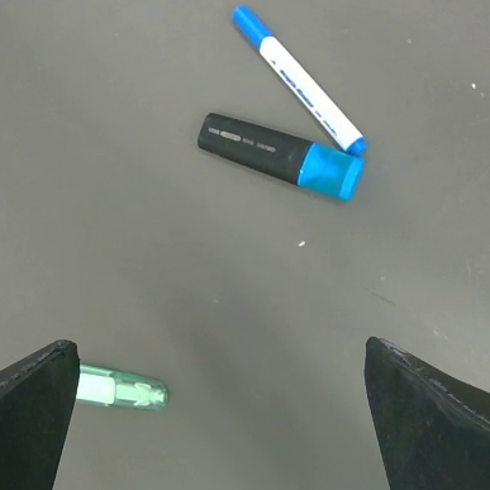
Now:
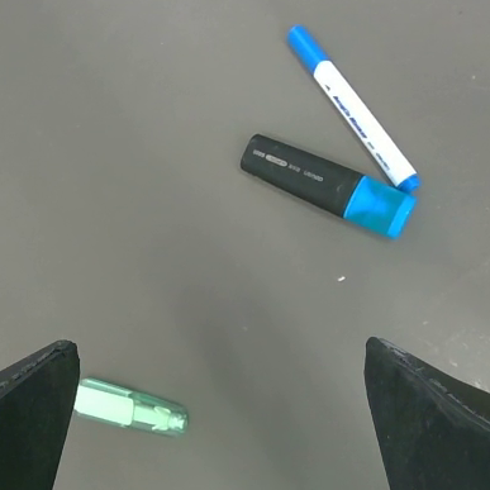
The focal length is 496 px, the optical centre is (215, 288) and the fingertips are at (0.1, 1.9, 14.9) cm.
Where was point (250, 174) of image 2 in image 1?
[207, 151]
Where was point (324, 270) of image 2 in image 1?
[286, 237]
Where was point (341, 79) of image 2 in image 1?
[285, 52]
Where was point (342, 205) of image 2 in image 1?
[295, 173]
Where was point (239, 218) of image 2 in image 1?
[202, 195]
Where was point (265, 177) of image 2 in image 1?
[221, 153]
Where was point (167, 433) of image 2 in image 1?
[149, 408]
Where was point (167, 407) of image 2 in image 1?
[147, 382]
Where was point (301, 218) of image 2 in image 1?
[259, 189]
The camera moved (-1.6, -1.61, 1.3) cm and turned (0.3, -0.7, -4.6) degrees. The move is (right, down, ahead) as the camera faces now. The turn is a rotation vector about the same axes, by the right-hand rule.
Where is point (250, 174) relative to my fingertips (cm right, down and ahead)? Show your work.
Same point in image 1: (207, 151)
Lens distortion: small
With the camera's turn undone = (207, 151) rotated by (-0.3, 0.7, 4.6) degrees = (224, 154)
Shift in x = 224 - 250 = -26 px
Pixels from centre = 224 - 215 = 9 px
Depth = (focal length * move right - pixels from centre * move ahead) / shift = (496 * (-1.6) - 9 * 1.3) / (-26) = (-793.6 - 11.7) / (-26) = -805.3 / (-26) = 31.0 cm
Right of the camera = (x - centre x) * depth / focal length = (250 - 215) * 31.0 / 496 = 2.2 cm
Down from the camera = (y - centre y) * depth / focal length = (174 - 288) * 31.0 / 496 = -7.1 cm
From the fingertips = (right, down, depth) - fingertips = (2.2, -7.1, 31.0) - (0.1, 1.9, 14.9) = (2.1, -9.0, 16.1) cm
Would the fingertips close on that exact spot? no
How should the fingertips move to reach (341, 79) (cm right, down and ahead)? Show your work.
Same point in image 1: (285, 52)
Lens distortion: small
With the camera's turn undone = (285, 52) rotated by (-0.3, 0.7, 4.6) degrees = (310, 61)
Shift in x = 310 - 341 = -31 px
Pixels from centre = 310 - 215 = 95 px
Depth = (focal length * move right - pixels from centre * move ahead) / shift = (496 * (-1.6) - 95 * 1.3) / (-31) = (-793.6 - 123.5) / (-31) = -917.1 / (-31) = 29.6 cm
Right of the camera ≈ 7.6 cm
Down from the camera ≈ -12.6 cm
From the fingertips = (right, down, depth) - fingertips = (7.6, -12.6, 29.6) - (0.1, 1.9, 14.9) = (7.5, -14.5, 14.7) cm
Would the fingertips close on that exact spot? no
